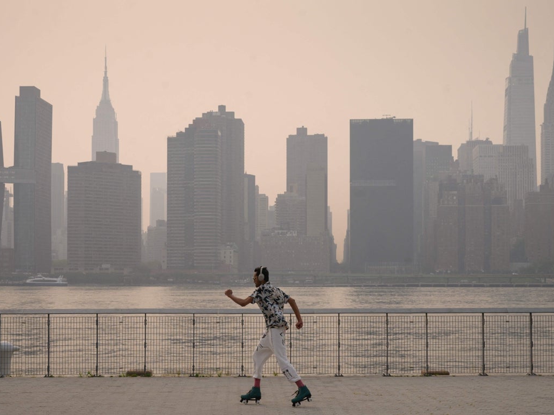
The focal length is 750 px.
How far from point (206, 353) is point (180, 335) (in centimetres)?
1349

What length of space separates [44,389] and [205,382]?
2525mm

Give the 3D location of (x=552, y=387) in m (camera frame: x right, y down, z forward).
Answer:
(4.21, 2.75, 11.51)

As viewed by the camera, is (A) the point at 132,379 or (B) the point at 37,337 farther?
(B) the point at 37,337

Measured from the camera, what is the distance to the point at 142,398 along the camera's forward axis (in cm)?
1048

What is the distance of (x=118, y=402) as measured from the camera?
1017cm

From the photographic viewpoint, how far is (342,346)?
103 ft

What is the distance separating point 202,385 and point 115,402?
2003 millimetres

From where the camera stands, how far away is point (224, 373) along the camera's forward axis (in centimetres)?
1785

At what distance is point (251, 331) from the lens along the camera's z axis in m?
41.1

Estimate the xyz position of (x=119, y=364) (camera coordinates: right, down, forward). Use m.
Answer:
(-4.87, 4.88, 23.12)

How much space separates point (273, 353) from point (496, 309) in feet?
16.2

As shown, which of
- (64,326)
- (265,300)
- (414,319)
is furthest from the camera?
(414,319)

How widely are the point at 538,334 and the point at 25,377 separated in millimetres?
33838

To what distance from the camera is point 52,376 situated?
42.5ft

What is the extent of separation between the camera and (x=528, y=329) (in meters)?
49.5

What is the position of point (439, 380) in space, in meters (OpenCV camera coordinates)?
(2.70, 2.87, 12.46)

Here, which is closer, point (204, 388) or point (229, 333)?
point (204, 388)

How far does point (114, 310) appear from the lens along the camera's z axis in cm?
1308

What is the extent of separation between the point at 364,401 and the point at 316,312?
291cm

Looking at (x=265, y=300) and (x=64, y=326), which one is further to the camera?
(x=64, y=326)

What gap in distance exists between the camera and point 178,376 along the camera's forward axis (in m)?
12.9

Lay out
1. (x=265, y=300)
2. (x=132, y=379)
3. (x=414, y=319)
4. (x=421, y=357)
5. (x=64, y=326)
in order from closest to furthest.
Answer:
(x=265, y=300)
(x=132, y=379)
(x=421, y=357)
(x=64, y=326)
(x=414, y=319)
